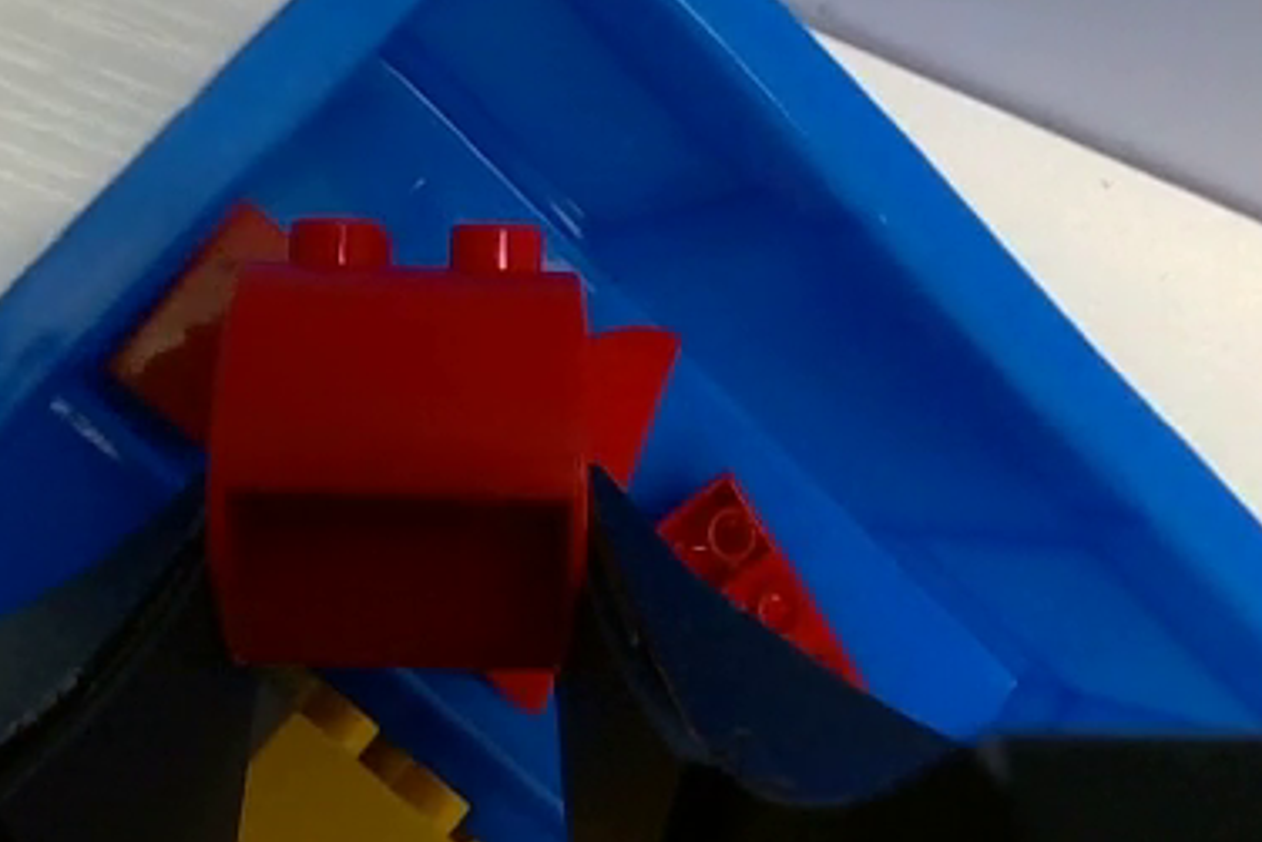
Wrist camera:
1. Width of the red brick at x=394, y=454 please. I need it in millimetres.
33 mm, roughly.
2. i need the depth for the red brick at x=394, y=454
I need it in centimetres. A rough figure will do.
Somewhere near 12 cm.
